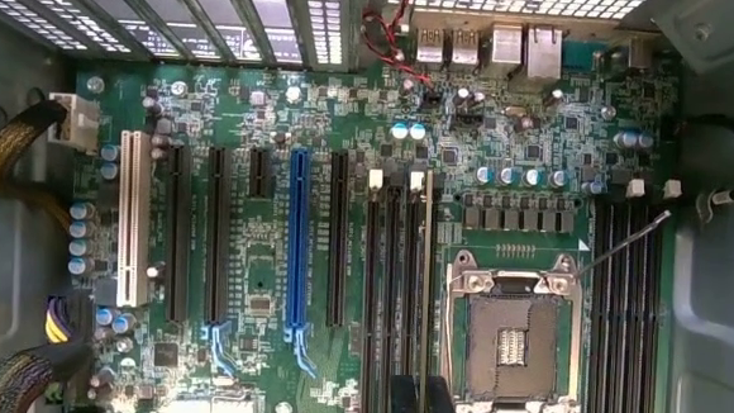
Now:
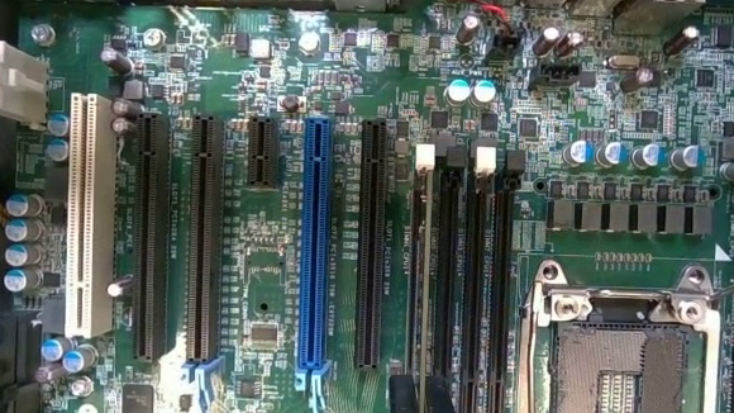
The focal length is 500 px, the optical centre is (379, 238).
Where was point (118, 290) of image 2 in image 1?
[155, 272]
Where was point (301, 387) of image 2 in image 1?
[288, 339]
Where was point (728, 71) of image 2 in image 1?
[587, 118]
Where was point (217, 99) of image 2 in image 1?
[225, 134]
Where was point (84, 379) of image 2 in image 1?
[125, 339]
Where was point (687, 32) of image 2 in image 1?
[555, 93]
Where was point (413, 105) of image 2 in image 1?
[367, 140]
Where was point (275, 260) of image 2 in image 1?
[268, 250]
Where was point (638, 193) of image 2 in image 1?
[525, 203]
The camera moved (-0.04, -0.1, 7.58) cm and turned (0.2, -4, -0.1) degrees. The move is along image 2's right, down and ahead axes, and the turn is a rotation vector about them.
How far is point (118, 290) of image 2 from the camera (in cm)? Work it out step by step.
Same point in image 1: (155, 272)
Lens distortion: small
With the camera's turn undone = (155, 272) rotated by (-0.2, 4, 0.1) degrees = (196, 272)
Parallax in x = 196 − 118 = 78 px
Pixels from centre = 196 − 379 = -183 px
Depth = (focal length × move right − pixels from centre × move ahead) / parallax = (500 × (-0.04) − (-183) × 7.58) / 78 = (-20 − (-1387.14)) / 78 = 1367.14 / 78 = 17.5 cm
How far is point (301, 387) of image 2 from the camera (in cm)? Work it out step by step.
Same point in image 1: (288, 339)
Lens distortion: small
With the camera's turn undone = (288, 339) rotated by (-0.2, 4, 0.1) degrees = (323, 340)
Parallax in y = 340 − 387 = -47 px
Pixels from centre = 340 − 238 = 102 px
Depth = (focal length × move down − pixels from centre × move ahead) / parallax = (500 × (-0.1) − 102 × 7.58) / (-47) = (-50 − 773.16) / (-47) = -823.16 / (-47) = 17.5 cm
